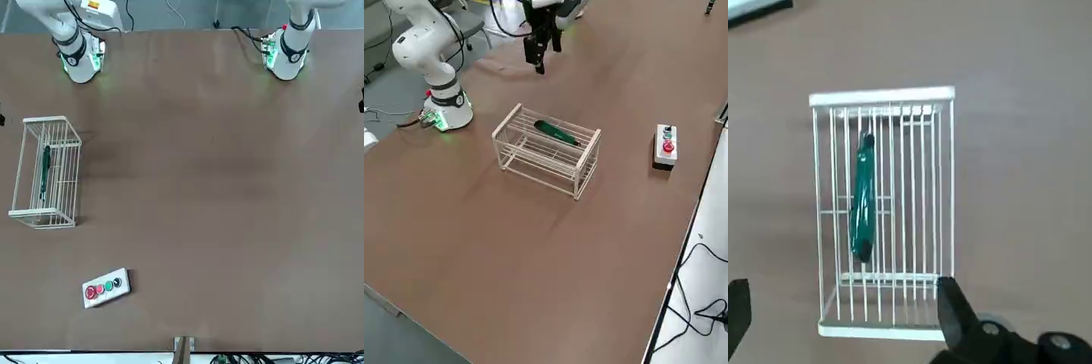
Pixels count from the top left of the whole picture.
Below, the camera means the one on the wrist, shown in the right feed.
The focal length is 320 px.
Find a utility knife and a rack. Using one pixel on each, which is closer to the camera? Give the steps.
Utility knife: pixel (864, 198), depth ≈ 43.8 cm
Rack: pixel (944, 182), depth ≈ 55.4 cm
Comparison: 43.8 < 55.4
Closer: utility knife
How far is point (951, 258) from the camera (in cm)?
53.1
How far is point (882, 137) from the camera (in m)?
0.561
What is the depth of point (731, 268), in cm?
61.1
